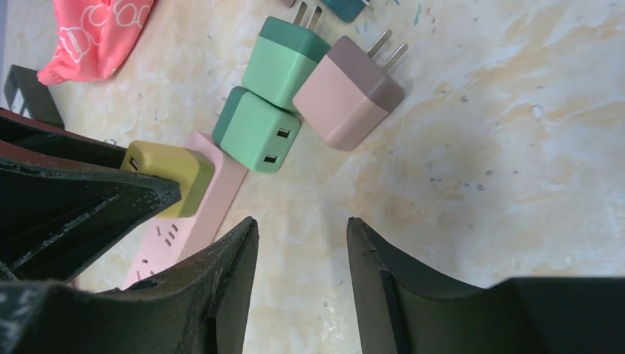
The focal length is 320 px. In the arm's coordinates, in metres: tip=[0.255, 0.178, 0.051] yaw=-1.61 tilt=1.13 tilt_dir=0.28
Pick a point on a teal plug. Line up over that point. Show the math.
Teal plug: pixel (256, 128)
Spot straight below the gripper: (343, 224)
Gap right in the image: about -0.042 m
Gap up in the image: about 0.056 m
Image right, in the arm's axes = (cos(yaw), sin(yaw)) = (cos(-1.61), sin(-1.61)) = (-0.039, -0.999)
Image up, in the arm's axes = (-sin(yaw), cos(yaw)) = (0.999, -0.039)
Move = gap right * image right + gap up * image up = -0.042 * (-0.039, -0.999) + 0.056 * (0.999, -0.039) = (0.058, 0.040) m
Goal = tip + move = (0.255, 0.178) + (0.058, 0.040) = (0.313, 0.218) m
Distance to move = sqrt(0.058^2 + 0.040^2) = 0.070 m
Lined up to begin with (within 0.02 m)? 0.070 >= 0.02, so no
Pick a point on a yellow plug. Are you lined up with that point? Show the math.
Yellow plug: pixel (176, 164)
Spot straight below the gripper: (343, 224)
Gap right in the image: about -0.076 m
Gap up in the image: about 0.033 m
Image right, in the arm's axes = (cos(yaw), sin(yaw)) = (cos(-1.61), sin(-1.61)) = (-0.039, -0.999)
Image up, in the arm's axes = (-sin(yaw), cos(yaw)) = (0.999, -0.039)
Move = gap right * image right + gap up * image up = -0.076 * (-0.039, -0.999) + 0.033 * (0.999, -0.039) = (0.036, 0.075) m
Goal = tip + move = (0.255, 0.178) + (0.036, 0.075) = (0.291, 0.253) m
Distance to move = sqrt(0.036^2 + 0.075^2) = 0.083 m
Lined up (within 0.02 m)? 0.083 >= 0.02, so no
